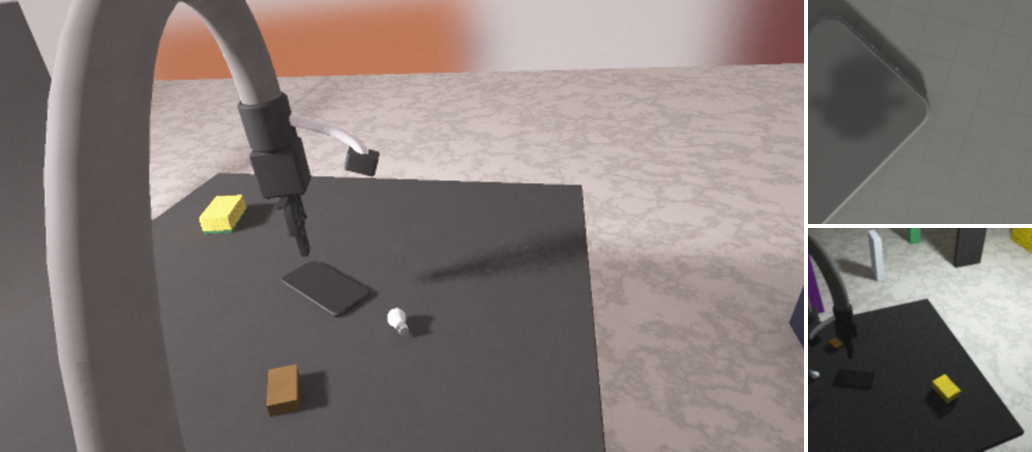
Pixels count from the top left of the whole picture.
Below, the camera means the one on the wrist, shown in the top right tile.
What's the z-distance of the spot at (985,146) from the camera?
Approx. 22.5 cm.
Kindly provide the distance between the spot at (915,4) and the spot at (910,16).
Approx. 0.6 cm.
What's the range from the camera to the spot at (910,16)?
Approx. 20.3 cm.
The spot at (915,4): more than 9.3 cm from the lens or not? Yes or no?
Yes.
